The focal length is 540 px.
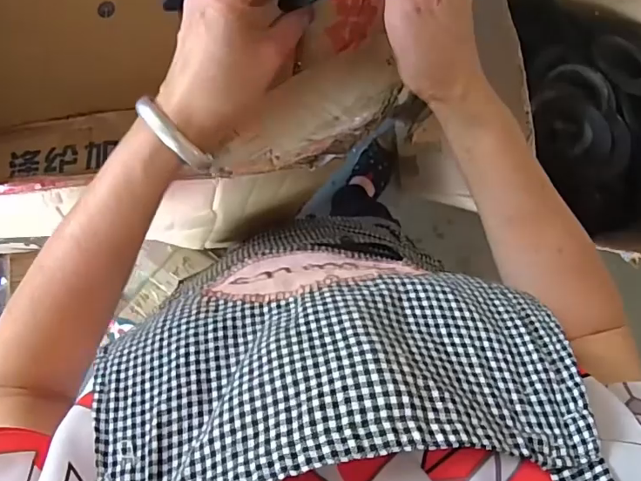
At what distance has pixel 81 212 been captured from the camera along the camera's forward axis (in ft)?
0.965

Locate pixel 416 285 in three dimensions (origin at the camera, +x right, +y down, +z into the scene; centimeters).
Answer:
(4.3, 1.9, 23.8)

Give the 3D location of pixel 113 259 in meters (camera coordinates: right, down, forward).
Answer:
(-0.118, 0.007, 0.296)

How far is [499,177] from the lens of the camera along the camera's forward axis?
1.008 ft

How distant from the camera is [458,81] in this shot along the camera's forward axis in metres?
0.277

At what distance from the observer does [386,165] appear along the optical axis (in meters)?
1.258

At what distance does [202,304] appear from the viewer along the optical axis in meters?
0.245

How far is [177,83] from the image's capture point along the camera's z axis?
286 mm

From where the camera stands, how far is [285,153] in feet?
1.335

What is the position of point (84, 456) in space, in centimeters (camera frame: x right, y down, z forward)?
(-9.3, 7.9, 18.2)

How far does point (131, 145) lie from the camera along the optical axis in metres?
0.289

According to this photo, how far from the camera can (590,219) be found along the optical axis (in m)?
0.768
